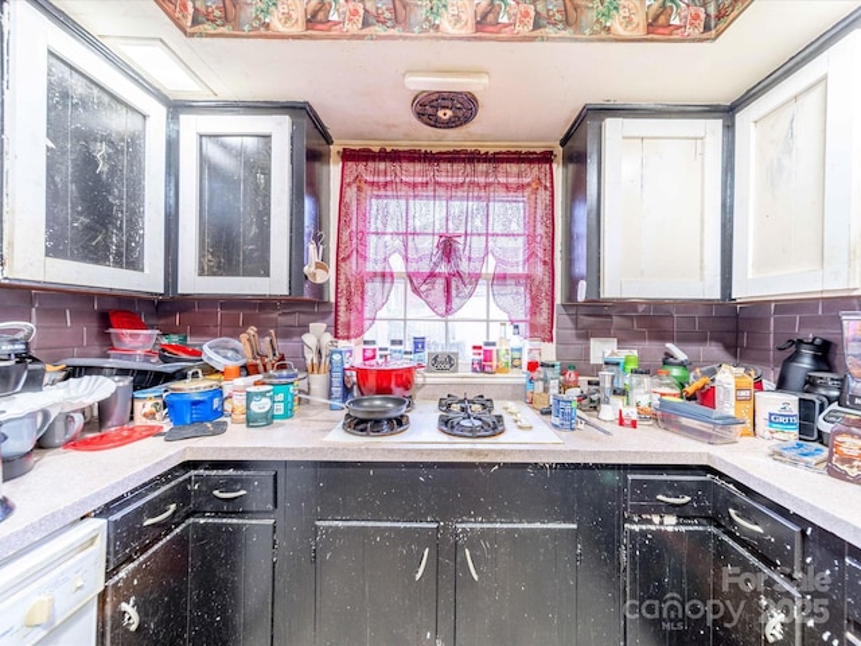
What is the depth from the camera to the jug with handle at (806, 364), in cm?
137.4
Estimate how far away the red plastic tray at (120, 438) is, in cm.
118.1
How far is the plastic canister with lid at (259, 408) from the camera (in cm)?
135.9
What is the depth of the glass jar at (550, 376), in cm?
167.8
